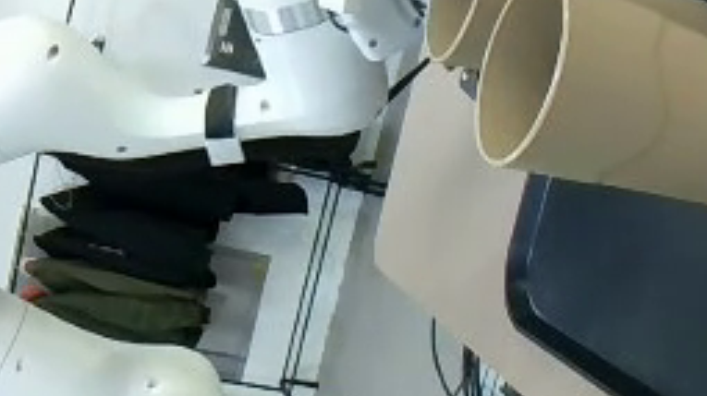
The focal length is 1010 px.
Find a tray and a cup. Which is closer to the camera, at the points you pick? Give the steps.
Tray: pixel (675, 303), depth ≈ 55.3 cm
Cup: pixel (600, 90), depth ≈ 38.1 cm
Depths: 38.1 < 55.3
Answer: cup
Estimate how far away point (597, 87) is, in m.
0.38
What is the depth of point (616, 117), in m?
0.39
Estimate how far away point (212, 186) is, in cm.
390.5
